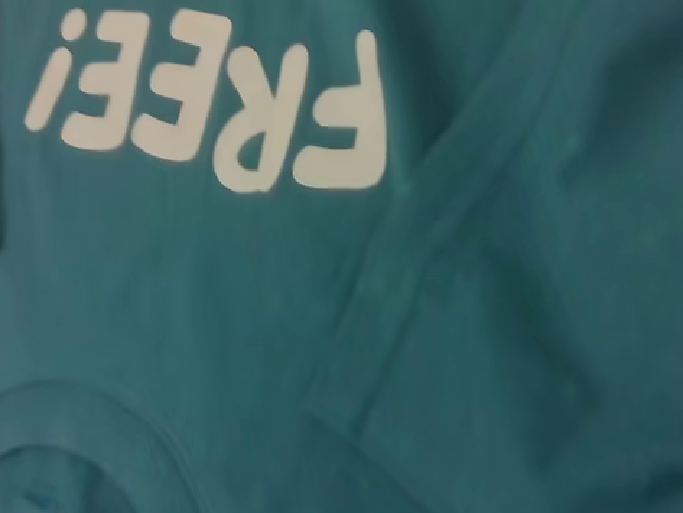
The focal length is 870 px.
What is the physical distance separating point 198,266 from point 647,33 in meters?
0.157

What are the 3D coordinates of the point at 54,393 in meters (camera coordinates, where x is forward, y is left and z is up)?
(0.323, 0.106, -0.051)

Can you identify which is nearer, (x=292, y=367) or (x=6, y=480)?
(x=292, y=367)

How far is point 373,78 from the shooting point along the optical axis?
0.273 metres

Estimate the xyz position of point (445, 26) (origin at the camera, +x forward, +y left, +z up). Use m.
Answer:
(0.262, -0.031, 0.068)

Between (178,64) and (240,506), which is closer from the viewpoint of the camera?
(240,506)

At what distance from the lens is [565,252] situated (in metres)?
0.230

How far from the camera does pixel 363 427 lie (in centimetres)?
25.1

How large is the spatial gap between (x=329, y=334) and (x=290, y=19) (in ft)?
0.358

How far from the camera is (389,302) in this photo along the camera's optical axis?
25.5 cm

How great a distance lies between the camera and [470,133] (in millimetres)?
250

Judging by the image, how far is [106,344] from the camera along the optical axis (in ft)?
1.031

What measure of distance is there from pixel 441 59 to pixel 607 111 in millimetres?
54

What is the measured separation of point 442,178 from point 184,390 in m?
0.112

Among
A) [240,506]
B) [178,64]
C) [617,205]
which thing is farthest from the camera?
[178,64]

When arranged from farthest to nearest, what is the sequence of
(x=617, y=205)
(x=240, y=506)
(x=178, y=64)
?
(x=178, y=64)
(x=240, y=506)
(x=617, y=205)

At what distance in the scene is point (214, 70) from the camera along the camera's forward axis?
1.025 feet

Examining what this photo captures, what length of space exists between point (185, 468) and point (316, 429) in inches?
2.04

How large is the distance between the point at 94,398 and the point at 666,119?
0.687 feet

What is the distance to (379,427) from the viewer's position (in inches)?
9.78

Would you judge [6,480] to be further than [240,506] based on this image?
Yes

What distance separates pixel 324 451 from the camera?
0.843 ft

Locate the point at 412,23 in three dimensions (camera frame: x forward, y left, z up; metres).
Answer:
(0.269, -0.021, 0.070)
